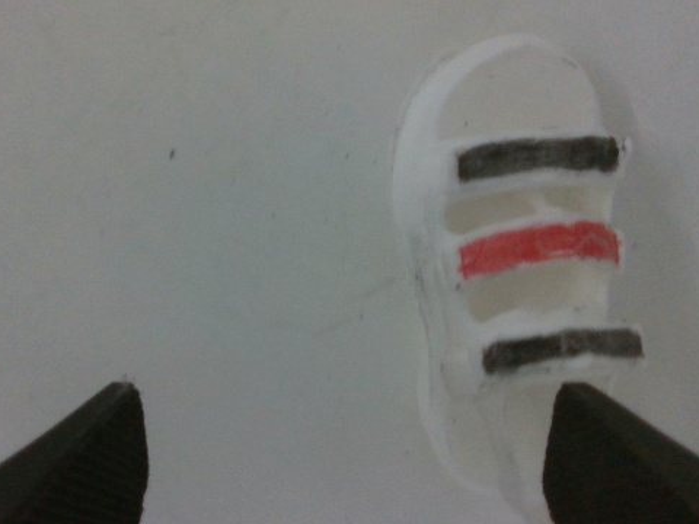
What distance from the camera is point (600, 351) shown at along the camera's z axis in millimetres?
176

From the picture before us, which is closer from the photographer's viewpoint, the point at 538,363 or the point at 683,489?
the point at 683,489

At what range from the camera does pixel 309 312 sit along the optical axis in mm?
200

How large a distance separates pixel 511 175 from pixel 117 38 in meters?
0.110

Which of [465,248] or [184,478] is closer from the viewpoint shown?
[465,248]

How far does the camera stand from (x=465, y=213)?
0.182 meters

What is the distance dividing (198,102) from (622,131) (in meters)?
0.125

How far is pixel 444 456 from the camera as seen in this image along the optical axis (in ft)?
0.713

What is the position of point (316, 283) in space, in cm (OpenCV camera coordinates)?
(-1.0, 0.6, 19.8)

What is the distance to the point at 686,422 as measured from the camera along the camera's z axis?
0.771ft

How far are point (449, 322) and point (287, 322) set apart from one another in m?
0.048

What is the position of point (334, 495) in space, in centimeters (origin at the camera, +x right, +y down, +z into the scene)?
(-0.5, 7.7, 21.8)

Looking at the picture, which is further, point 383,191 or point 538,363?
point 383,191

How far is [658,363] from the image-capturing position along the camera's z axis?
226 mm

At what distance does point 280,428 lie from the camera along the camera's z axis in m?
0.208

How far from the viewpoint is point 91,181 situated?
17.9cm

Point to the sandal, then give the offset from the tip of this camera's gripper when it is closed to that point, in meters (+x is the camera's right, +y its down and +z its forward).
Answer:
(516, 335), offset (0.043, -0.012, 0.055)

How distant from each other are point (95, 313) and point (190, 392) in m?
0.037
